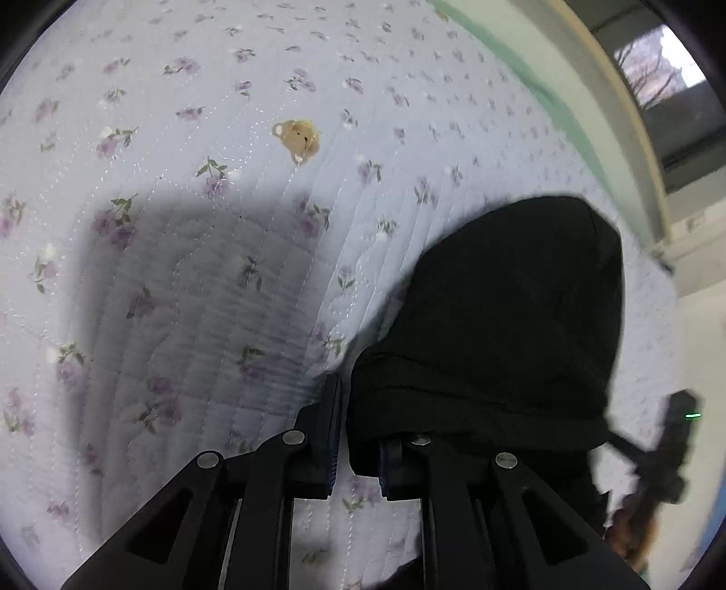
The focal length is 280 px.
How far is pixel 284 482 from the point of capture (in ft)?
0.189

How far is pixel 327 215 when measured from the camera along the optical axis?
0.108 m

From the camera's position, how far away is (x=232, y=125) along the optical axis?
0.084 meters

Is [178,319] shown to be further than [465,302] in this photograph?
No

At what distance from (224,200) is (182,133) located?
3.4 cm

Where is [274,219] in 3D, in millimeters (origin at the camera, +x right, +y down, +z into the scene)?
(-31, -33, 96)

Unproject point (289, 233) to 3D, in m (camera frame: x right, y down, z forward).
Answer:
(-0.026, -0.028, 0.099)

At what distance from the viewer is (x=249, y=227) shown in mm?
91

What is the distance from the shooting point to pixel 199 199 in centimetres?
8.0

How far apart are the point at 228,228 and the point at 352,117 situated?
0.087m

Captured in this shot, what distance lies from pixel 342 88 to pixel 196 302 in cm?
13.1

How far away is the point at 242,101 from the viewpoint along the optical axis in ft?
0.280

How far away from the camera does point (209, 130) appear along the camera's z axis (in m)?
0.078

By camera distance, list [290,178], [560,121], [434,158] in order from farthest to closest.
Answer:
[560,121]
[434,158]
[290,178]

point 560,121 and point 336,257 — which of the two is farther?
point 560,121

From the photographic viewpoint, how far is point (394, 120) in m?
0.135
